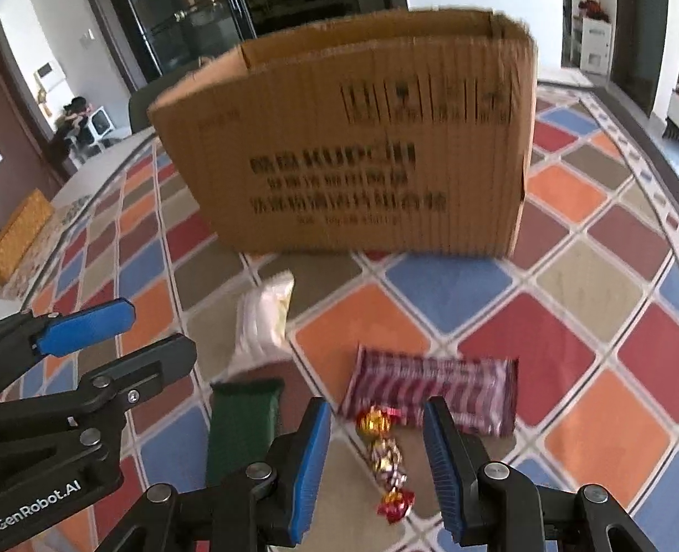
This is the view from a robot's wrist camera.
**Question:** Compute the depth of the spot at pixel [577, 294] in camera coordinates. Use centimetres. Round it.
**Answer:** 19 cm.

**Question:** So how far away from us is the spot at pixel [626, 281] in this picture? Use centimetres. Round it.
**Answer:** 18 cm.

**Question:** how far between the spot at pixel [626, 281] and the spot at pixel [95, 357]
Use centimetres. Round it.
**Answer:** 46 cm.

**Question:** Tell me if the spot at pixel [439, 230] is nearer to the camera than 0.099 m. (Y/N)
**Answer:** N.

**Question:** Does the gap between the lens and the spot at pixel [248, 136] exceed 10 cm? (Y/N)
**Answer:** Y.

